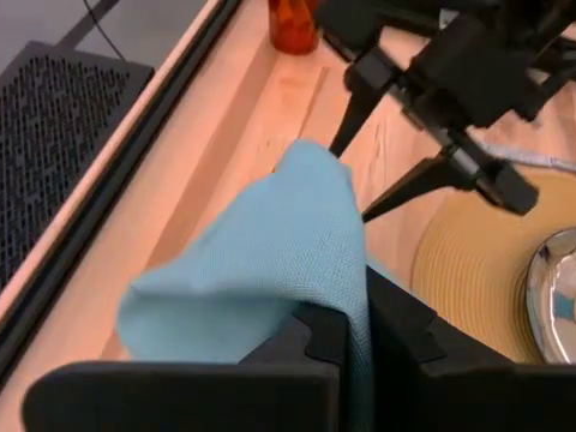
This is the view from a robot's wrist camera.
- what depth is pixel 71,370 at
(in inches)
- 1.4 inches
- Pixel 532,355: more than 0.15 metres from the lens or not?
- Yes
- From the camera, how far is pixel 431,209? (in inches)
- 16.0 inches
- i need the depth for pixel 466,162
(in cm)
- 24.2 centimetres
